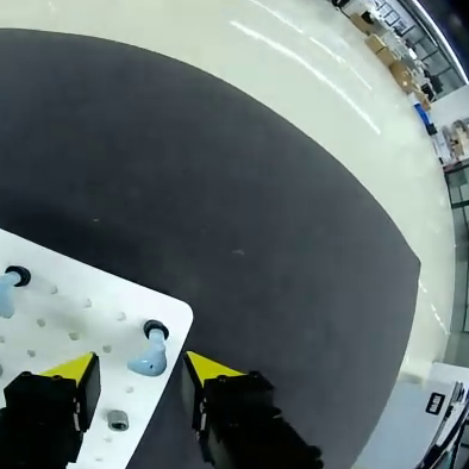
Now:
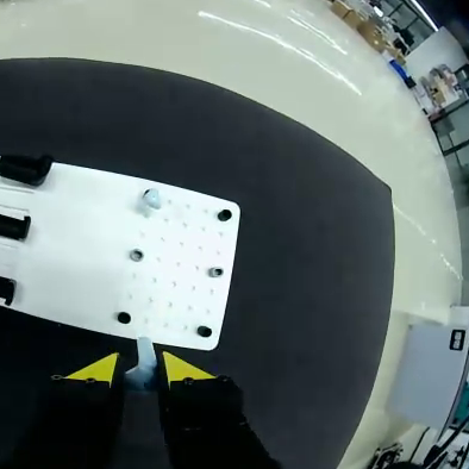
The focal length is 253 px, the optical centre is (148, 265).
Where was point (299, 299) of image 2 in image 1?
hidden
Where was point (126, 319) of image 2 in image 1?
out of view
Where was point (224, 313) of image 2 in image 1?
[127, 460]
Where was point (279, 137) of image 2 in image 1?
[297, 179]
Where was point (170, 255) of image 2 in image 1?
hidden
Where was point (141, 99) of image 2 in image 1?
[67, 86]
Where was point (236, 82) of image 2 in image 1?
[244, 79]
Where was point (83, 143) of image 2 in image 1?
out of view
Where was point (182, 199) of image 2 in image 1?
[78, 288]
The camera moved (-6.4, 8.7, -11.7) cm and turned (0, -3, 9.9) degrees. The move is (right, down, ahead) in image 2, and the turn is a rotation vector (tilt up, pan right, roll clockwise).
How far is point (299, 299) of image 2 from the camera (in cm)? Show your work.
Same point in image 1: hidden, so can't triangulate
Depth by eye ~ 27.0 cm
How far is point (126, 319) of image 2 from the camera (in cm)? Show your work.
Same point in image 1: out of view, so can't triangulate
Depth by eye ~ 23.3 cm
